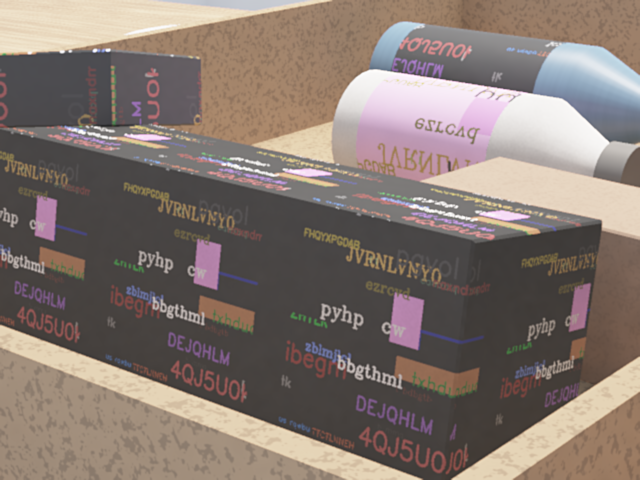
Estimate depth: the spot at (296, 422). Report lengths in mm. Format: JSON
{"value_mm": 411}
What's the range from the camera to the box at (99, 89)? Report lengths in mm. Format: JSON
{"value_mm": 516}
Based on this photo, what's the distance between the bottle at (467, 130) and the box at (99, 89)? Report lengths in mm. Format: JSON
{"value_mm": 183}
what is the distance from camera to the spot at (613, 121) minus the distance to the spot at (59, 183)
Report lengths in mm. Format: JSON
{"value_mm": 246}
